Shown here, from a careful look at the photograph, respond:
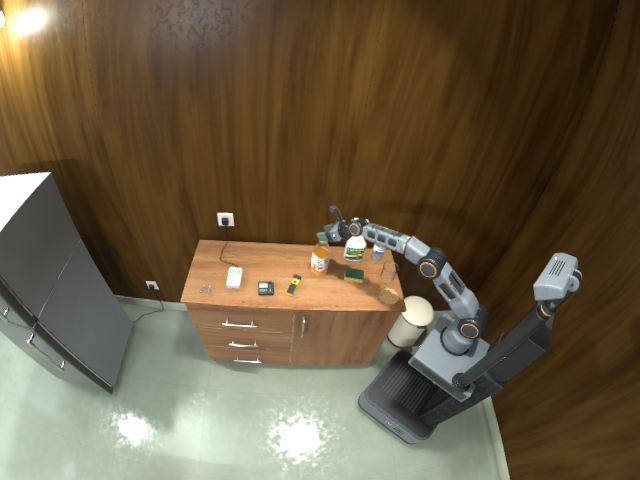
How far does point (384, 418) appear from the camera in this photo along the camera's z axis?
153.1 cm

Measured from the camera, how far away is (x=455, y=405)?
1.188 metres

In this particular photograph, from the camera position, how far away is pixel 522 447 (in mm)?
1252

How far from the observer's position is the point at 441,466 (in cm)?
143.1

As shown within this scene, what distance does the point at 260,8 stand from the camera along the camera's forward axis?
820 mm

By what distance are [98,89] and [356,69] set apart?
3.690ft

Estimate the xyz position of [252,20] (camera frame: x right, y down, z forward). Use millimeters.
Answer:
(-245, -797, 850)

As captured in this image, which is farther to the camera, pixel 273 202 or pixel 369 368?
pixel 369 368

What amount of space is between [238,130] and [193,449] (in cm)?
181.5

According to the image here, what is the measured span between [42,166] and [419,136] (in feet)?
6.702

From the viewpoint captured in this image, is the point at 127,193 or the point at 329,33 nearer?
the point at 329,33

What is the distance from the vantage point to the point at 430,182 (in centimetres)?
139.2

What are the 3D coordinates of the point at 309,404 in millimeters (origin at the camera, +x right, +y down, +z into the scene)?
(-68, 1070, 1723)

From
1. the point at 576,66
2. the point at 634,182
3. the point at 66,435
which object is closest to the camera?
the point at 634,182

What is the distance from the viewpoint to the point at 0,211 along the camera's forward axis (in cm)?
74.3

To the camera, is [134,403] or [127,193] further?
[134,403]

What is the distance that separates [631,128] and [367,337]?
71.28 inches

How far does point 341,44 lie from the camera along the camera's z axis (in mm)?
936

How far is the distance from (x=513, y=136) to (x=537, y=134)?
16.5 cm

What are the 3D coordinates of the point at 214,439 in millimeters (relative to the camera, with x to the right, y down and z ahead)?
(-651, 1231, 1460)

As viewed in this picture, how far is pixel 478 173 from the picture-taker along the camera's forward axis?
1.353 m

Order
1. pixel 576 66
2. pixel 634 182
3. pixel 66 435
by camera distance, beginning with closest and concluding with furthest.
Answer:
pixel 634 182 < pixel 576 66 < pixel 66 435

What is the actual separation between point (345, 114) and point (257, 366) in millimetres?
1654
